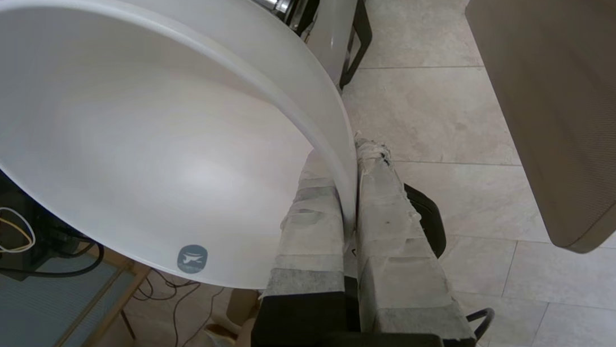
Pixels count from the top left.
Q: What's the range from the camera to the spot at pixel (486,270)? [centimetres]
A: Approx. 151.4 centimetres.
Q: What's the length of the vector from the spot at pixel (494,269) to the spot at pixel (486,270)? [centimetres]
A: Approx. 3.4 centimetres.
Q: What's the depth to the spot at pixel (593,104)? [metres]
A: Approx. 0.295 metres.
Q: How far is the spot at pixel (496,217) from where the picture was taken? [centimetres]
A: Approx. 135.2 centimetres.
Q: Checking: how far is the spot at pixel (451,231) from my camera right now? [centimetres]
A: Approx. 144.0 centimetres.
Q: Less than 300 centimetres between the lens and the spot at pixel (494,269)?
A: Yes.
